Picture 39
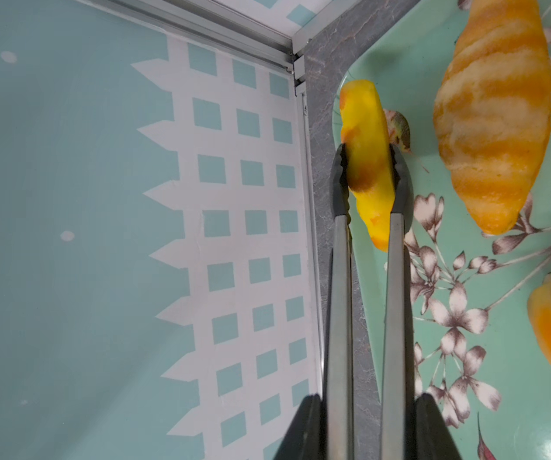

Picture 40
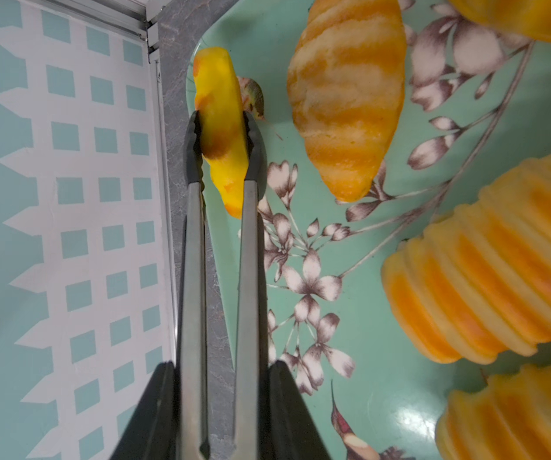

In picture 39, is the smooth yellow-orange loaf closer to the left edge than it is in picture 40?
No.
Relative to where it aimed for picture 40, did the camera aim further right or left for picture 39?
Left.
